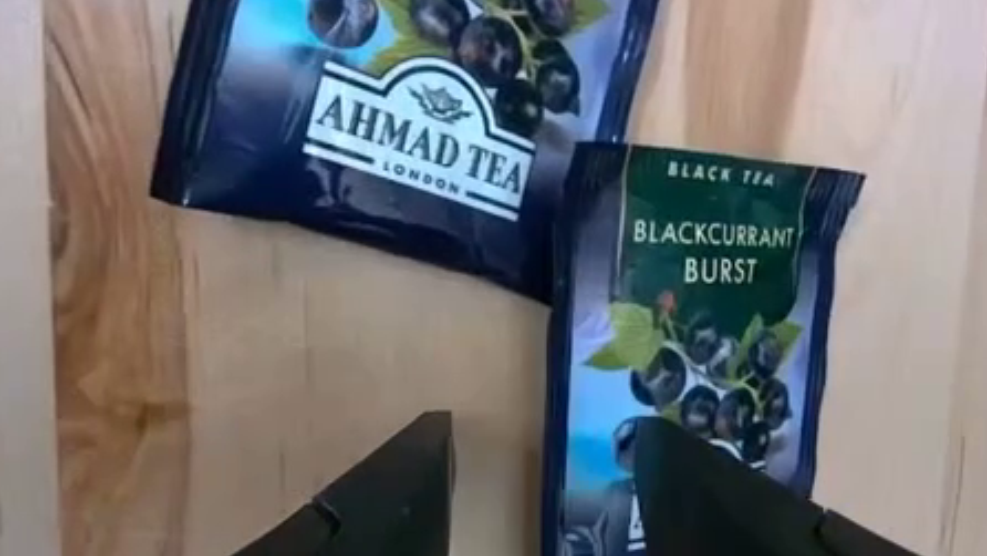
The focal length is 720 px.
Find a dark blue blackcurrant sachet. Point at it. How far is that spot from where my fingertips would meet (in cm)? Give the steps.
Where the fingertips would meet: pixel (559, 453), depth ≈ 11.0 cm
Dark blue blackcurrant sachet: pixel (410, 56), depth ≈ 9.7 cm
Ahead = object depth − fingertip depth = 9.7 − 11.0 = -1.3 cm
Right of the fingertips ≈ -2.1 cm
Down from the fingertips ≈ -5.6 cm
Distance = √(ahead² + right² + down²) = √((-1.3)² + (-2.1)² + (-5.6)²) = 6.1 cm
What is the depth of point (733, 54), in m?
0.124
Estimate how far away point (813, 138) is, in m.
0.135
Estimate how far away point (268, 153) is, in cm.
9.1
